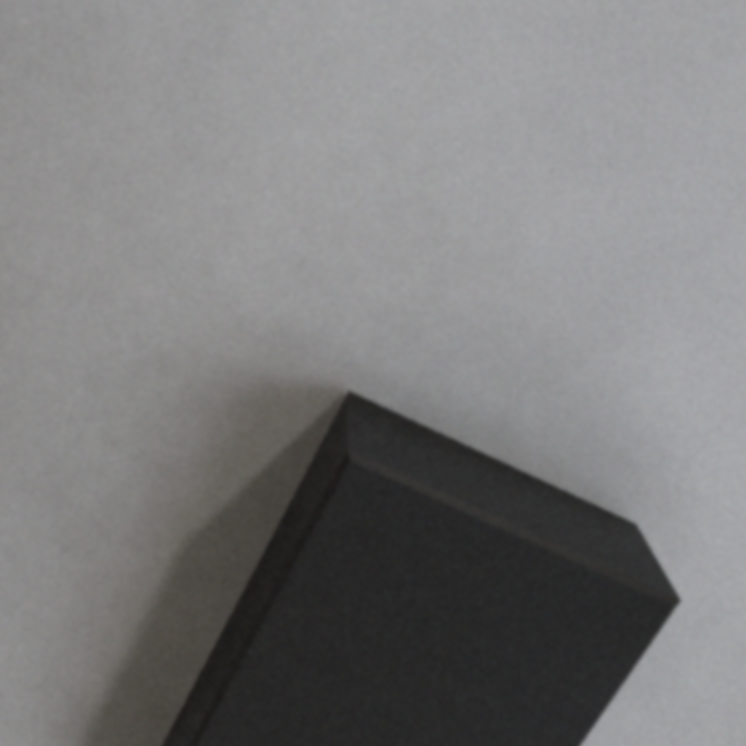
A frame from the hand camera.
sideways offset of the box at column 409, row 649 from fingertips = right 4 millimetres
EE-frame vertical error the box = up 3 millimetres
